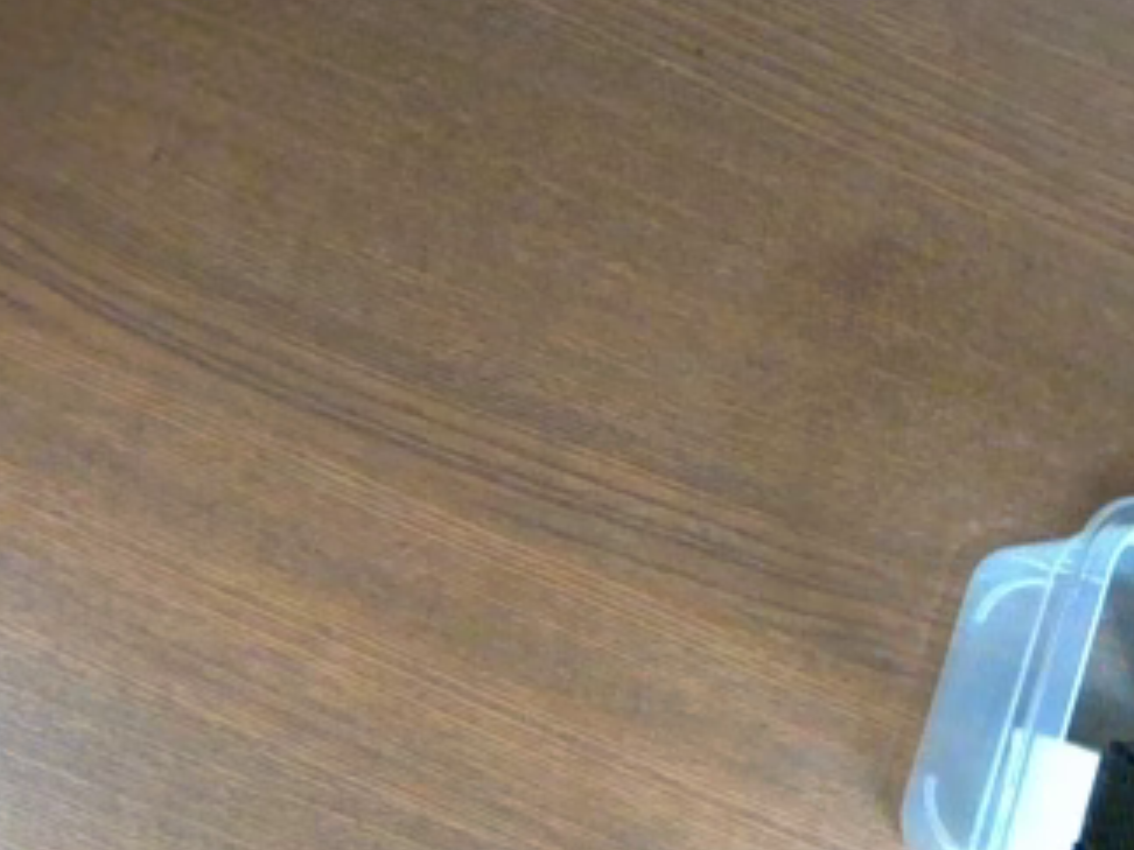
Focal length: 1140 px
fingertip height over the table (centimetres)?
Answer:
The drop is 30 centimetres.
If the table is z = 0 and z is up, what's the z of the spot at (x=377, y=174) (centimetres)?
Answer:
Its height is 0 centimetres.
